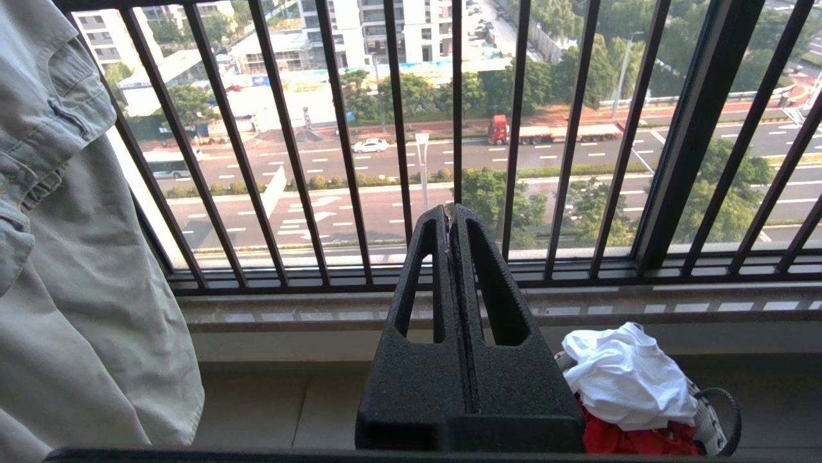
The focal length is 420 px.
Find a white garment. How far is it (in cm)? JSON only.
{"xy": [626, 378], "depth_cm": 80.4}
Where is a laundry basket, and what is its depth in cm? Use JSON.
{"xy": [720, 442], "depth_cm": 78.3}
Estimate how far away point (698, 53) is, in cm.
82.8
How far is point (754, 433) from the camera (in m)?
1.115
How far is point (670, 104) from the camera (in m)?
0.889
